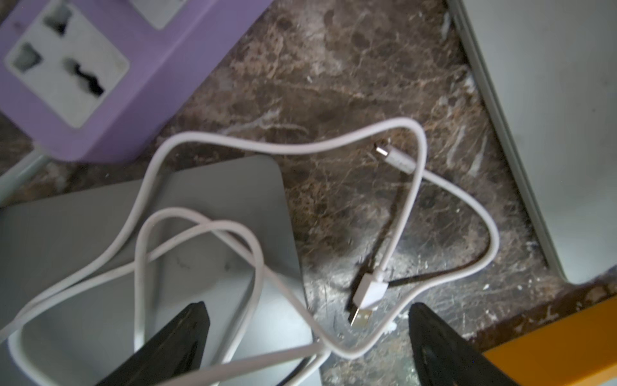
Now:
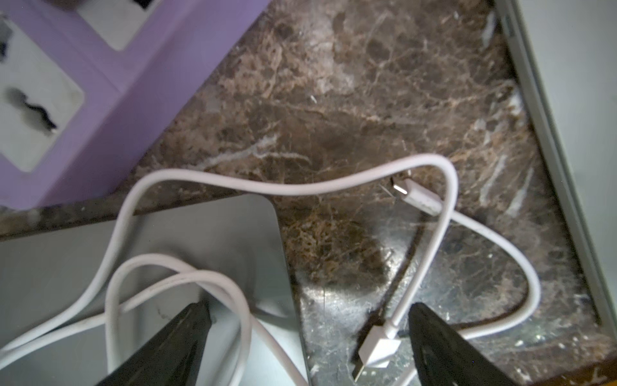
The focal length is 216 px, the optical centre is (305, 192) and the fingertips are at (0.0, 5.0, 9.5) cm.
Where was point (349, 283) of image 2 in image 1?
[342, 238]
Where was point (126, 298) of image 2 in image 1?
[152, 248]
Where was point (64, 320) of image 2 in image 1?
[93, 270]
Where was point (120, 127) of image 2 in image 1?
[154, 94]
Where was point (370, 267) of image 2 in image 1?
[360, 223]
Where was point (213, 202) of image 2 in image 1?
[227, 162]
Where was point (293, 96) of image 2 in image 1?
[292, 77]
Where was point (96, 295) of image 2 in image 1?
[123, 245]
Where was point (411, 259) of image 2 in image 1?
[394, 215]
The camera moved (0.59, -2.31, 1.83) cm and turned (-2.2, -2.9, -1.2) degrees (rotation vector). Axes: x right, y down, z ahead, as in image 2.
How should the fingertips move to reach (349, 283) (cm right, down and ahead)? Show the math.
Match in image 1: (342, 238)
Lens distortion: small
Corrected for the turn = (342, 238) rotated by (2.2, 2.9, 1.2) degrees = (352, 231)
Shift in y = 231 - 283 = -52 px
Pixels from centre = 231 - 192 = 39 px
Depth = (focal length * move down - pixels from centre * move ahead) / shift = (216 * (-2.31) - 39 * 1.83) / (-52) = (-498.96 - 71.37) / (-52) = -570.33 / (-52) = 11.0 cm
Right of the camera ≈ 2.2 cm
Down from the camera ≈ 4.4 cm
From the fingertips = (right, down, depth) - fingertips = (2.2, 4.4, 11.0) - (0.0, 5.0, 9.5) = (2.2, -0.6, 1.5) cm
Would the fingertips close on that exact spot? no
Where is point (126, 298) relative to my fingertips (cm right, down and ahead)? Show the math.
Match in image 1: (152, 248)
Lens distortion: small
Corrected for the turn = (152, 248) rotated by (2.2, 2.9, 1.2) degrees = (168, 235)
Shift in y = 235 - 298 = -63 px
Pixels from centre = 235 - 192 = 43 px
Depth = (focal length * move down - pixels from centre * move ahead) / shift = (216 * (-2.31) - 43 * 1.83) / (-63) = (-498.96 - 78.69) / (-63) = -577.65 / (-63) = 9.2 cm
Right of the camera ≈ -7.6 cm
Down from the camera ≈ 4.2 cm
From the fingertips = (right, down, depth) - fingertips = (-7.6, 4.2, 9.2) - (0.0, 5.0, 9.5) = (-7.6, -0.8, -0.3) cm
Would the fingertips close on that exact spot? no
